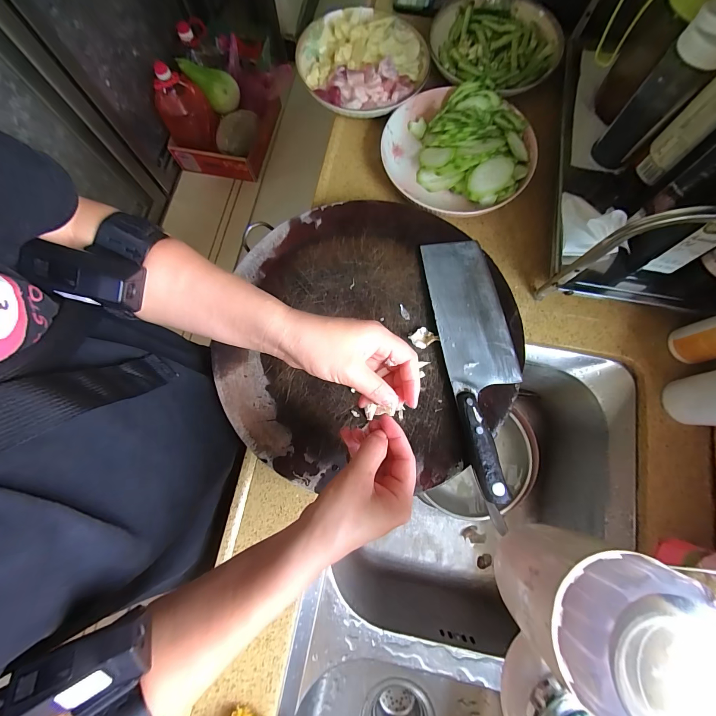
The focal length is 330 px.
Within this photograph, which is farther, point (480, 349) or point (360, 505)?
point (480, 349)

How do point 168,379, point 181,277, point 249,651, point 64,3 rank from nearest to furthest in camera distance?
point 181,277, point 168,379, point 249,651, point 64,3

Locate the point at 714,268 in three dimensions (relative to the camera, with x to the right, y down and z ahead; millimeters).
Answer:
(388, -98, 357)

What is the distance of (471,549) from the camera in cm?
55.3

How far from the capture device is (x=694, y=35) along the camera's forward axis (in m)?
0.313

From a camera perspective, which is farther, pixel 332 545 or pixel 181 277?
pixel 181 277

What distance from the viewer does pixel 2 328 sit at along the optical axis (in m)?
0.173

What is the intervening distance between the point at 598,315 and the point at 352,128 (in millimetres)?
443

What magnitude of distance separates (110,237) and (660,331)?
597 millimetres

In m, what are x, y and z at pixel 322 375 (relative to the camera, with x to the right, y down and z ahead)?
(-0.027, 0.014, 0.252)

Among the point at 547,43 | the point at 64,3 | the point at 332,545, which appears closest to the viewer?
the point at 332,545

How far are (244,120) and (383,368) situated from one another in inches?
54.77

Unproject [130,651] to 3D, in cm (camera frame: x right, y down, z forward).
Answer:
(-13.6, 17.5, 19.6)

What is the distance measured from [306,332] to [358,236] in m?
0.222

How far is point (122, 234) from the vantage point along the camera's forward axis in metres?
0.246

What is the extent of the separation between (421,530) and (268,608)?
393 mm

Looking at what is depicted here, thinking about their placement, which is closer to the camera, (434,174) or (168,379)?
(168,379)

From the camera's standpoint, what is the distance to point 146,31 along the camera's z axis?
3.660 feet

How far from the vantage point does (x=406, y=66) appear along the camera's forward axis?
0.492 meters

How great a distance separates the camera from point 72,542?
0.198m

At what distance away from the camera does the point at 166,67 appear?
1047mm

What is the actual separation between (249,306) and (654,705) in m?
0.276

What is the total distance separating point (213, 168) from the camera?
1281 millimetres
